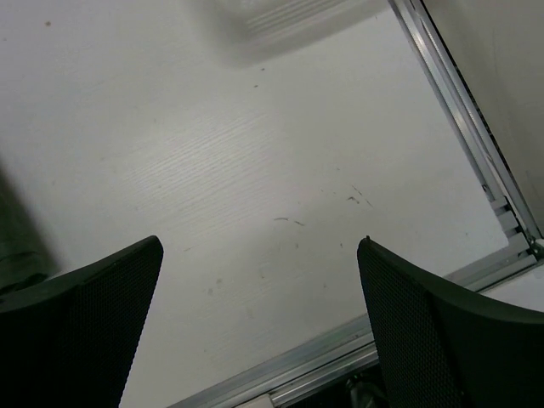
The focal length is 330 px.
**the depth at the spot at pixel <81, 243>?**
Estimated at 0.39 m.

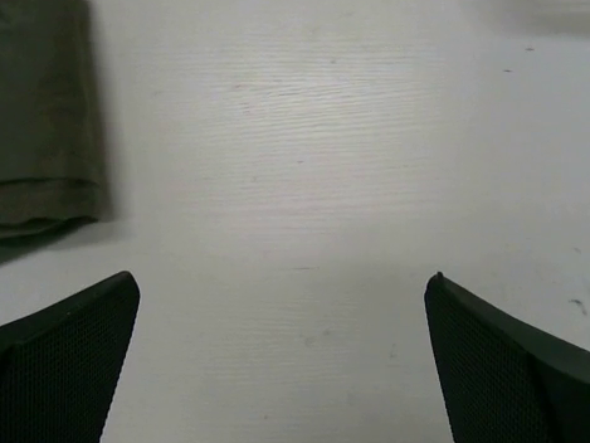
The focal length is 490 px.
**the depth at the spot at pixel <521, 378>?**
Estimated at 0.09 m.

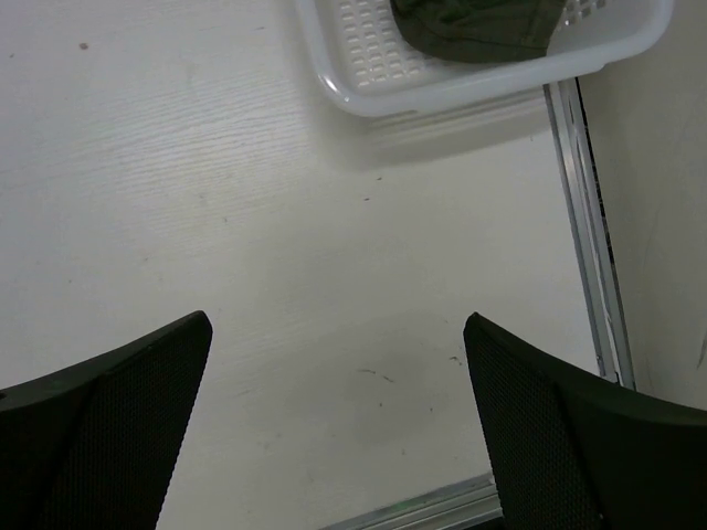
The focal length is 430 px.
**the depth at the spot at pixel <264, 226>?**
Estimated at 0.39 m.

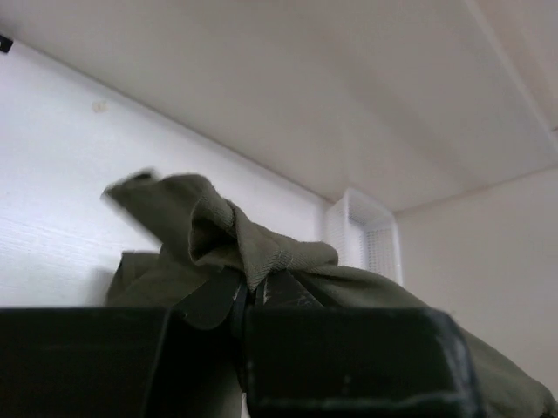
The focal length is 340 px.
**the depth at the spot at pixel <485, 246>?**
Estimated at 0.87 m.

